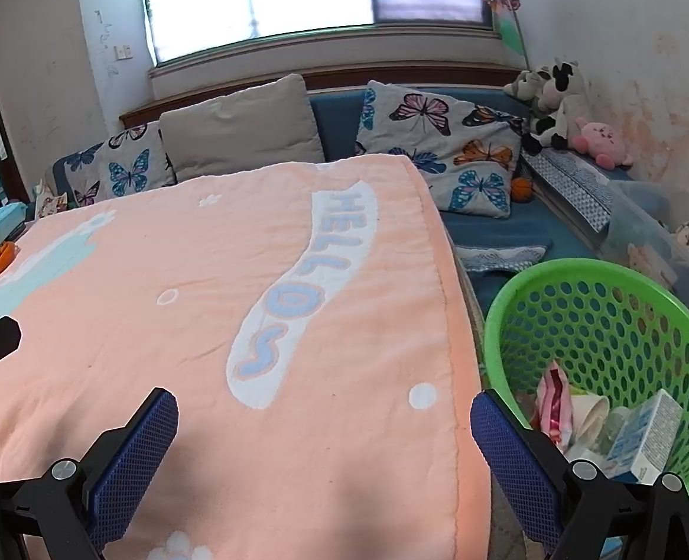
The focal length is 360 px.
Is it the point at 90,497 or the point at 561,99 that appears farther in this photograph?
the point at 561,99

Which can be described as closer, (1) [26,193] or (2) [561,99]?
(2) [561,99]

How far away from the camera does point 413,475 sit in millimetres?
194

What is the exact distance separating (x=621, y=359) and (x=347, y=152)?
1179 millimetres

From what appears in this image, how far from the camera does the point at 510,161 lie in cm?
116.0

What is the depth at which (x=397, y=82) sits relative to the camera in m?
1.452

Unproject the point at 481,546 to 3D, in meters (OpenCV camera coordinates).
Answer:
(0.078, 0.144, 0.149)

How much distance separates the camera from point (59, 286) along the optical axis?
41.7cm

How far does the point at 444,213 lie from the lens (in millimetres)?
1114

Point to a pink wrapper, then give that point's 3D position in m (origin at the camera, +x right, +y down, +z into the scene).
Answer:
(555, 402), at (0.222, 0.125, 0.320)

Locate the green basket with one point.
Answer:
(676, 316)

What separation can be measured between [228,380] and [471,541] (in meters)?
0.209

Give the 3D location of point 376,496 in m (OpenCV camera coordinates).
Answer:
(0.020, 0.126, 0.185)

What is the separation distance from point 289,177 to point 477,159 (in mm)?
800

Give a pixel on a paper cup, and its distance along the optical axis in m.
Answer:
(590,417), 0.322 m

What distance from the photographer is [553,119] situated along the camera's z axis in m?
1.053

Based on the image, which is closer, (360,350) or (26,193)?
(360,350)

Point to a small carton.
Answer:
(646, 437)

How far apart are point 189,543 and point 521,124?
1.455m

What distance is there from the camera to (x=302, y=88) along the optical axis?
3.855ft

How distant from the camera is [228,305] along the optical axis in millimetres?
345
